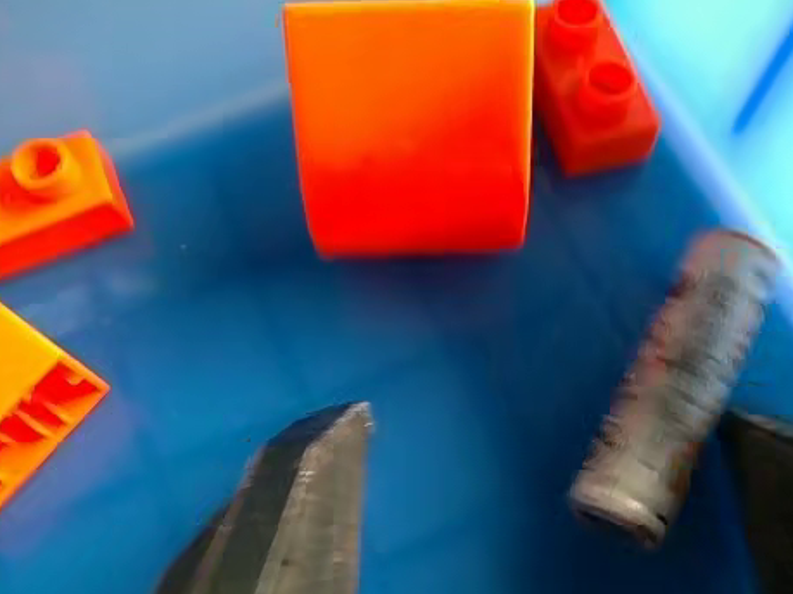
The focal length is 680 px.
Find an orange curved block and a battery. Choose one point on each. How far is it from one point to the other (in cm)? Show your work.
Orange curved block: at (412, 118), depth ≈ 10.0 cm
Battery: at (672, 389), depth ≈ 9.4 cm
Offset in the image plane ≈ 5.4 cm
Depth offset = 10.0 − 9.4 = 0.6 cm
Total distance = √(offset in the image plane² + depth offset²) = √(5.4² + 0.6²) = 5.4 cm
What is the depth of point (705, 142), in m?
0.12
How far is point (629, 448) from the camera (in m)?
0.09
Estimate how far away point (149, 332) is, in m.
0.12
